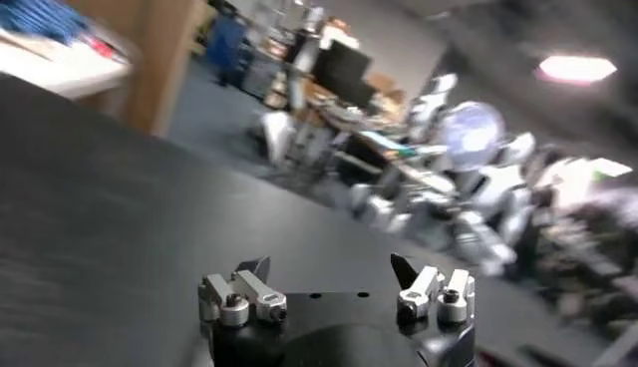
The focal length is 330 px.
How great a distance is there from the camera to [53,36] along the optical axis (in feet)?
2.187

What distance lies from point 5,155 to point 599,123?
26.305 feet

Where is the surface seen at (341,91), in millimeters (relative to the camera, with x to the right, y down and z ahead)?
(143, -623, 2188)

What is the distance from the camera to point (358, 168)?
4151 mm

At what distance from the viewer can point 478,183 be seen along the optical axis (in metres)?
2.006

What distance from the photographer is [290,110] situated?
391.9 cm

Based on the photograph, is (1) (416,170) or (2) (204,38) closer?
(1) (416,170)

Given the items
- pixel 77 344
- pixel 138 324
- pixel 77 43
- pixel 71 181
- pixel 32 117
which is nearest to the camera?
pixel 77 344

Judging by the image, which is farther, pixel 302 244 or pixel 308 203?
pixel 308 203

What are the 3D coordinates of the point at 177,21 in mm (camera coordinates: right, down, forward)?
(-395, -454, 905)

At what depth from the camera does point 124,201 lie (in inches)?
14.48

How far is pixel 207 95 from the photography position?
14.793ft

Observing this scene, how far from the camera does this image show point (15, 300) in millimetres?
221

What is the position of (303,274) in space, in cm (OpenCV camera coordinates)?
(-2.1, 11.4, 41.8)

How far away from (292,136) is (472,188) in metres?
2.069

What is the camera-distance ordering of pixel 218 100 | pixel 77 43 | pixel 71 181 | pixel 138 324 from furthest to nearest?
pixel 218 100
pixel 77 43
pixel 71 181
pixel 138 324

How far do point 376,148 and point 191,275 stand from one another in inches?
68.21

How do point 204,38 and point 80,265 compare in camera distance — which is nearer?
point 80,265

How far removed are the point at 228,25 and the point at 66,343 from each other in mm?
7726

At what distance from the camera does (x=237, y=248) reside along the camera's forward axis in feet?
1.299

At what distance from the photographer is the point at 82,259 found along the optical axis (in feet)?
0.903

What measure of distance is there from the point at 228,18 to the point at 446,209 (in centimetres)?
685.6

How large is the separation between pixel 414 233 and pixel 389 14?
17.397 ft
